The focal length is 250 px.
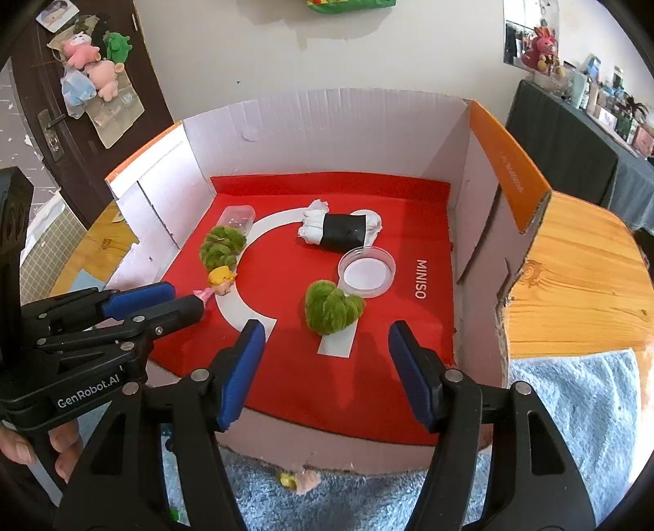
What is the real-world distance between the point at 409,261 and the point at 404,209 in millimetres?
58

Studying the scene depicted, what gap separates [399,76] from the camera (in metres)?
0.817

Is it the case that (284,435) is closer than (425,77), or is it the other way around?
(284,435)

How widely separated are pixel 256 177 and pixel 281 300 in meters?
0.140

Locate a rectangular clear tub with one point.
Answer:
[238, 217]

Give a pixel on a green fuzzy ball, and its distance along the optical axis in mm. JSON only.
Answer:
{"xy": [333, 306], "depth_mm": 146}

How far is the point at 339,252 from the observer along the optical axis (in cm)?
20.2

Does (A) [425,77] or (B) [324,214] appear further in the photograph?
(A) [425,77]

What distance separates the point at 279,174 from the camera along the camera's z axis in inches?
9.55

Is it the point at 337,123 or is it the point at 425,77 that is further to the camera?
the point at 425,77

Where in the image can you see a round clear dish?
(367, 273)

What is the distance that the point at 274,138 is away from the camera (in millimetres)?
214

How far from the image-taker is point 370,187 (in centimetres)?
22.7

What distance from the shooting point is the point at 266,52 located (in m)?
0.818

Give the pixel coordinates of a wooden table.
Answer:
[572, 278]

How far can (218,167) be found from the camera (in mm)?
251

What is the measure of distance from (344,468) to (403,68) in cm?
116.6

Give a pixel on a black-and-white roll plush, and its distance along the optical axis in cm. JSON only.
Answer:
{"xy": [341, 231], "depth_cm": 19.3}

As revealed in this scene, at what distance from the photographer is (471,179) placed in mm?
159

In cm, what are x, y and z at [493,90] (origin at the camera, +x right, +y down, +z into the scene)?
(72.5, -73.2, 71.1)

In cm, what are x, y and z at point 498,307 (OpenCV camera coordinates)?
(8.6, 2.3, 10.3)

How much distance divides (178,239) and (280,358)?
0.175 metres
